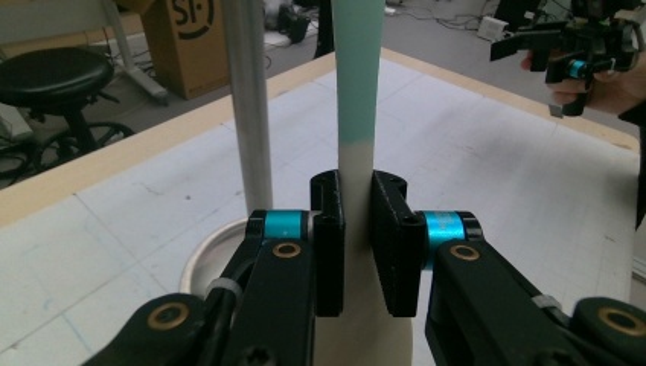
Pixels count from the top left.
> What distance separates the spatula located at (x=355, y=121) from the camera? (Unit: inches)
3.7 in from the camera.
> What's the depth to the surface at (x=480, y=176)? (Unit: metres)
0.445 m, roughly.
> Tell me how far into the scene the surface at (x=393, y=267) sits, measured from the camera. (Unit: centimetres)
Close to 7.8 cm.
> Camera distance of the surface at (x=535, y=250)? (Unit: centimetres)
Around 35.6 cm.
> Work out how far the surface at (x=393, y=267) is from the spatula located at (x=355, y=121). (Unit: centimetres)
It comes to 4.1 cm.
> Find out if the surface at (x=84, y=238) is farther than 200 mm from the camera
yes
